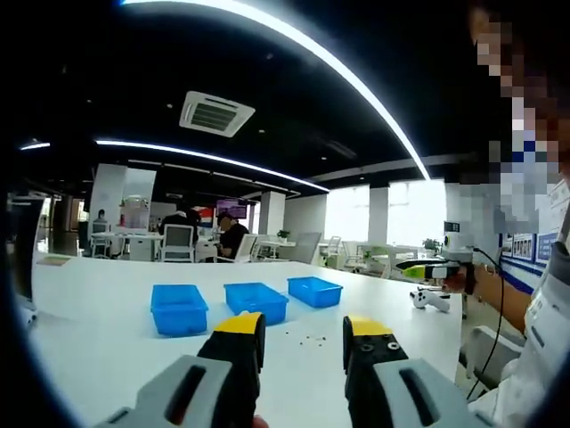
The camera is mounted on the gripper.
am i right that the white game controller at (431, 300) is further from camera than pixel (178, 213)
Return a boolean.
false
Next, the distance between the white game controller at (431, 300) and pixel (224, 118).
Best guess: 9.0 ft.
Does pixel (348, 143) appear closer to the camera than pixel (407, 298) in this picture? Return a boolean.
false
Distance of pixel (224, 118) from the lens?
It's roughly 6.7 ft from the lens.
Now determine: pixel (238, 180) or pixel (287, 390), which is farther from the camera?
Probably pixel (238, 180).
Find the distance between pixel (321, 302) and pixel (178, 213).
Best guess: 8.4 ft.
